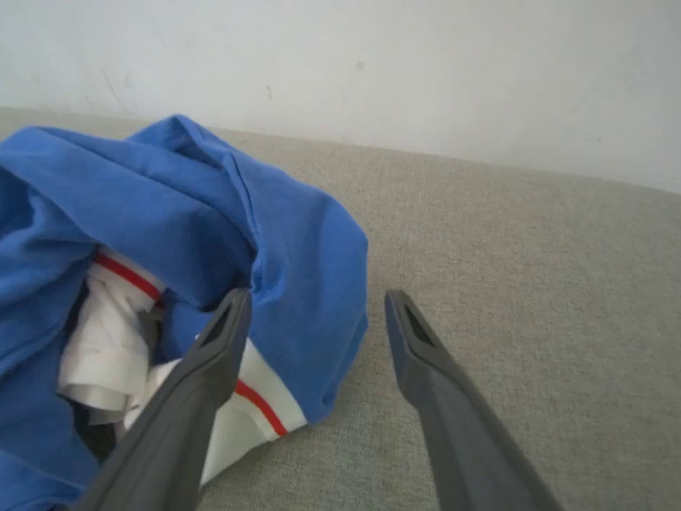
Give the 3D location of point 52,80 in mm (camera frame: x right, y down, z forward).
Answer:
(-464, -284, 548)

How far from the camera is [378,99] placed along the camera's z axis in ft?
1.56

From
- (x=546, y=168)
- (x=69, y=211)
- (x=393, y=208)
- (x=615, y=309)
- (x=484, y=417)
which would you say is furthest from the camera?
(x=546, y=168)

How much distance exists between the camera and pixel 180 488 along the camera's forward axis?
0.181 ft

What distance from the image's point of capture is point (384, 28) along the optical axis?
0.42 metres

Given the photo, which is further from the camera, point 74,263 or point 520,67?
point 520,67

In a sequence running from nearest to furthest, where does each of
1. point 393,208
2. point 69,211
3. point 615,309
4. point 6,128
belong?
point 69,211 < point 615,309 < point 393,208 < point 6,128

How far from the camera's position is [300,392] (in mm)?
144

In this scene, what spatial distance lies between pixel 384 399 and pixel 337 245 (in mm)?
88

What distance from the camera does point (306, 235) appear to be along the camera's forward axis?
0.486ft

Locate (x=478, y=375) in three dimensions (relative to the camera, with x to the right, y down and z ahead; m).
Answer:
(0.078, 0.067, 0.197)

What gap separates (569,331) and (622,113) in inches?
13.70

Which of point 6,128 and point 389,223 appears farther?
point 6,128

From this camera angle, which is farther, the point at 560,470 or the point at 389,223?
the point at 389,223

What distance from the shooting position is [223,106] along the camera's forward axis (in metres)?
0.52

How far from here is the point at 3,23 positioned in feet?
1.62

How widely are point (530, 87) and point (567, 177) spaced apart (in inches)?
5.13

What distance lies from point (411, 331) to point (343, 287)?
6.4 centimetres

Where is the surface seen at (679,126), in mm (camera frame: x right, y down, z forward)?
(395, -150, 421)

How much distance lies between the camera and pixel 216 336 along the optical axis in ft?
0.28

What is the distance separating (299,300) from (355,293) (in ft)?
0.09

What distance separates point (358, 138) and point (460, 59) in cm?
15.7

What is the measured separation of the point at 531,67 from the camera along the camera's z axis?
41.5 cm
